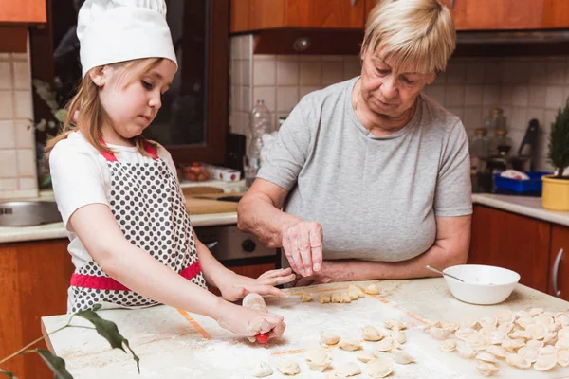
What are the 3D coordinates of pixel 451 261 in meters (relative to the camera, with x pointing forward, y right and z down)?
(1.62, 0.40, 0.17)

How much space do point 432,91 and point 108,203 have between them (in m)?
2.17

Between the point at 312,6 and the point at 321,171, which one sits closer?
the point at 321,171

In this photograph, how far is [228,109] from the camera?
296 cm

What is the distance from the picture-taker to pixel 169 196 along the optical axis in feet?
4.68

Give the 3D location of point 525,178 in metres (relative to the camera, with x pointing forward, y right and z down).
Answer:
(2.61, 0.92, -0.04)

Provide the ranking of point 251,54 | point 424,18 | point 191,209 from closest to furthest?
point 424,18, point 191,209, point 251,54

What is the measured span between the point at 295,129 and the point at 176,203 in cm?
35

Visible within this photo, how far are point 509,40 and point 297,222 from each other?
1601 millimetres

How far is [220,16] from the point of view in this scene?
2852mm

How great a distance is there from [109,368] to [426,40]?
91 centimetres

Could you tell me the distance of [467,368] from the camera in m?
1.07

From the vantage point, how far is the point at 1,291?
2.00m

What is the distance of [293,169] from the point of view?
1624 millimetres

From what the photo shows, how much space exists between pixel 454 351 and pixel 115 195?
2.27ft

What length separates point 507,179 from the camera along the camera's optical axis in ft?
8.64

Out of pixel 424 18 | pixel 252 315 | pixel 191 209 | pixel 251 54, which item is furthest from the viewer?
pixel 251 54

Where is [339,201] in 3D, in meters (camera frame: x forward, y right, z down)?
(1.61, 0.13, 0.03)

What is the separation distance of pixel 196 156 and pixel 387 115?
1447 millimetres

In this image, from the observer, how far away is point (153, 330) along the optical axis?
1194mm

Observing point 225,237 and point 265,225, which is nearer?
point 265,225

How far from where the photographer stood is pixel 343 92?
5.50 ft

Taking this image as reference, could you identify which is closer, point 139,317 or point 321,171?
point 139,317
